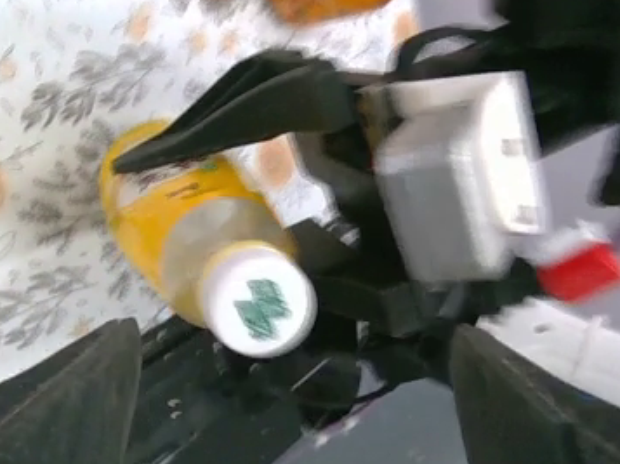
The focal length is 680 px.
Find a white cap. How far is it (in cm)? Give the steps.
Location: (257, 304)
Endpoints: (212, 256), (299, 344)
Size in pixels = sqrt((299 - 212)**2 + (344 - 256)**2) = 124 px
Physical size ~ 3.5 cm
Distance = focal length * physical size / size in pixels = 680 * 3.5 / 124 = 19.2 cm
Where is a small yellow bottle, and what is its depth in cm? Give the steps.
Location: (204, 238)
Endpoints: (155, 287), (261, 195)
Size in pixels = sqrt((261 - 155)**2 + (287 - 195)**2) = 140 px
Physical size ~ 4.8 cm
Distance = focal length * physical size / size in pixels = 680 * 4.8 / 140 = 23.3 cm
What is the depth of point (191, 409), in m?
0.459
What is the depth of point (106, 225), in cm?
39.8
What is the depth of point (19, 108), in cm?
35.4
